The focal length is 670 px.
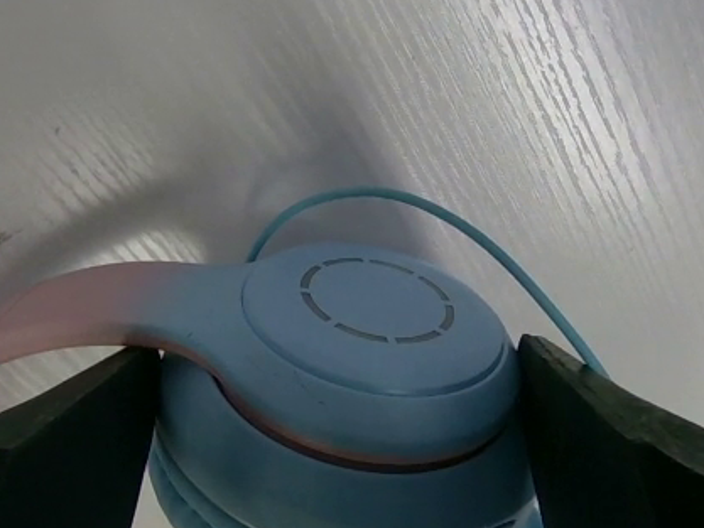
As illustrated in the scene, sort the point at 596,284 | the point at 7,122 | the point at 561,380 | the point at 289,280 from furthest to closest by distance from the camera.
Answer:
1. the point at 596,284
2. the point at 7,122
3. the point at 289,280
4. the point at 561,380

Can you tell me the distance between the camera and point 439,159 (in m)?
0.170

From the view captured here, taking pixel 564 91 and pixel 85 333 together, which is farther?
pixel 564 91

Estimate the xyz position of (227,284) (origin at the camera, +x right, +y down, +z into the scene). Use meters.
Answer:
(-0.026, 0.004, 0.138)

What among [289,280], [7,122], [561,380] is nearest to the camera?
[561,380]

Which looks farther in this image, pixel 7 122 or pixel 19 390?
pixel 19 390

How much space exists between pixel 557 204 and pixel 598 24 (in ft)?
0.151

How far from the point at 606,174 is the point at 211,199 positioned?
10.3 centimetres

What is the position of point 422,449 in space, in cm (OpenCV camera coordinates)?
(1.2, 3.2, 11.5)

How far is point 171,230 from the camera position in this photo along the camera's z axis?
0.174m

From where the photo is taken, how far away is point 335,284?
138mm

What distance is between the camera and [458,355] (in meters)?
0.127

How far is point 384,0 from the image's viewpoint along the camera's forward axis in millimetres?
152

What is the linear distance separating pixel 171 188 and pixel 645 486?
0.128 m

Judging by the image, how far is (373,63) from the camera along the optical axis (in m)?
0.158

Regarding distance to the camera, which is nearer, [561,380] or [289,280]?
[561,380]

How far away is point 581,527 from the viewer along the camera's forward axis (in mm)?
107

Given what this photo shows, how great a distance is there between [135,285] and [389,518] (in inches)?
2.77

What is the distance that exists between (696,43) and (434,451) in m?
0.120

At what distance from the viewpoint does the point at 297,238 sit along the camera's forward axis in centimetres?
17.7

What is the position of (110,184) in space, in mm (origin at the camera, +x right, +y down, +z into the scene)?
(-60, -20, 168)

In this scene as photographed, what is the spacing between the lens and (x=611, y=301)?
0.628 ft

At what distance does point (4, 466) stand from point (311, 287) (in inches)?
2.61
